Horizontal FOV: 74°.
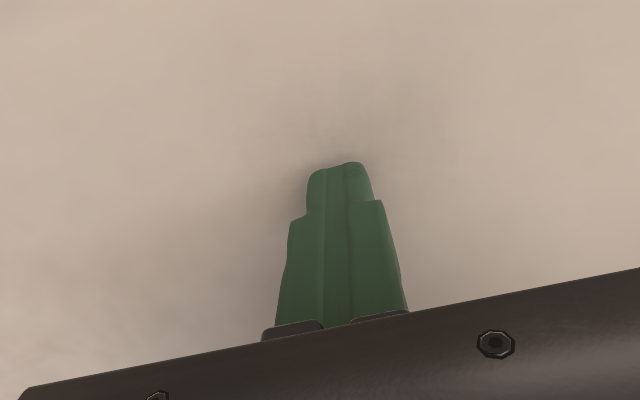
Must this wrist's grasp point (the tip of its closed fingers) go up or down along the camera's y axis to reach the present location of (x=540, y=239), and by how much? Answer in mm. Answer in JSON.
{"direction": "down", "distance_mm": 20}

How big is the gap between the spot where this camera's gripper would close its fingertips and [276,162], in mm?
28

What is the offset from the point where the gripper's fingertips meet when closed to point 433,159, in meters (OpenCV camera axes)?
(0.035, -0.011, 0.007)

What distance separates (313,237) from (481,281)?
0.110 meters

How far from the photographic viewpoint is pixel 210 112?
0.497ft

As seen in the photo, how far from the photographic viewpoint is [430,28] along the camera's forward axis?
0.136 metres

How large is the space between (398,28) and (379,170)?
5.1 cm

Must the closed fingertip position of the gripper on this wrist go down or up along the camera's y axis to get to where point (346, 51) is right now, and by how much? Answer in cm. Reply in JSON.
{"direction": "up", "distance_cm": 4.5}

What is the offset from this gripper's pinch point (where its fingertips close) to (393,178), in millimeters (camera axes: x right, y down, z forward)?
(20, -5, 11)

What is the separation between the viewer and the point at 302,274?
10.0cm

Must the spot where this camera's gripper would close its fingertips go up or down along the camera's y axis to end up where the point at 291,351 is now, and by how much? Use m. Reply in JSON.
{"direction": "down", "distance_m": 0.027}

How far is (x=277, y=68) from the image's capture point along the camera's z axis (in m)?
0.143

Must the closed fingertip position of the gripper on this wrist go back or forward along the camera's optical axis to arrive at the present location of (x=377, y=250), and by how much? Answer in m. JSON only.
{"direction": "back", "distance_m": 0.052}

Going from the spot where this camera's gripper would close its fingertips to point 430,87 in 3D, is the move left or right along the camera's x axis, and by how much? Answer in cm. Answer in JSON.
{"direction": "right", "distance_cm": 3.0}

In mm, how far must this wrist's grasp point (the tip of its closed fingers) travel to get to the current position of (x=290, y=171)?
23

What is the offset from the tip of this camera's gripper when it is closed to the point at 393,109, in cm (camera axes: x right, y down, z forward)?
(1.8, -2.8, -0.3)

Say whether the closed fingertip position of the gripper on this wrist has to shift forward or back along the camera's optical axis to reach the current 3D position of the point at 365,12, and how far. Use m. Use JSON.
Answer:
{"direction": "back", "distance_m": 0.019}

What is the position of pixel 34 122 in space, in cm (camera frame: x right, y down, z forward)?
(-10.5, -2.8, 15.5)

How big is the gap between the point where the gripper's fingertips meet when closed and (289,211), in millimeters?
30

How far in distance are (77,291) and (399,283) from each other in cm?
17.0
